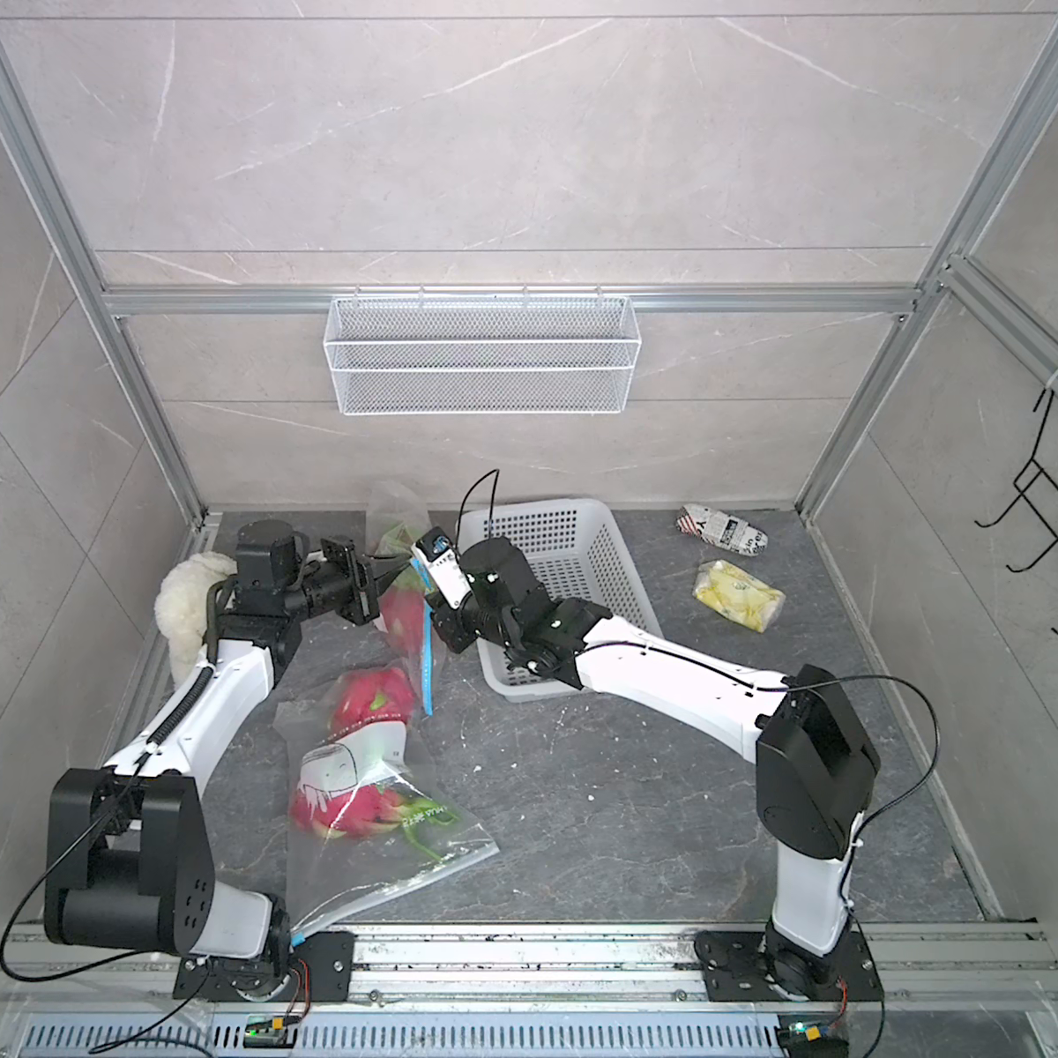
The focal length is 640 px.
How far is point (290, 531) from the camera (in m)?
0.670
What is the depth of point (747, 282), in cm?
92.8
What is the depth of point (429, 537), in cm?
73.2
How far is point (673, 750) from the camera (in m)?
0.924
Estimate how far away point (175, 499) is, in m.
1.217
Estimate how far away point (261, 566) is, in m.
0.649
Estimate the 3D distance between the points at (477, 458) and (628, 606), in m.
0.392
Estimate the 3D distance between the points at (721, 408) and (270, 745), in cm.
91.0
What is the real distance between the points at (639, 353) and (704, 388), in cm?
25.2
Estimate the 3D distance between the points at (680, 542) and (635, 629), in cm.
62.5
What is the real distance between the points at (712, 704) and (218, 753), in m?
0.406
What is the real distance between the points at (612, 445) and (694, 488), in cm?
20.4
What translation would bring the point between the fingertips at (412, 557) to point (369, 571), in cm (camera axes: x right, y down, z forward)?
-4.3, 1.7, -7.2
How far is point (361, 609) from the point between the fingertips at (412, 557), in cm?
10.4
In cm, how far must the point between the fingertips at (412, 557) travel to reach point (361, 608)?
10.5
